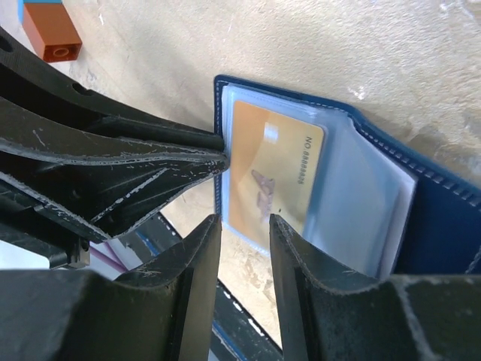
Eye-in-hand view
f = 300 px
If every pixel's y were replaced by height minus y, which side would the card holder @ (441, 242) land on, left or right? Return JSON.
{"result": "right"}
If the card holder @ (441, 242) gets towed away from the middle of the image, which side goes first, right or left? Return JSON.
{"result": "right"}
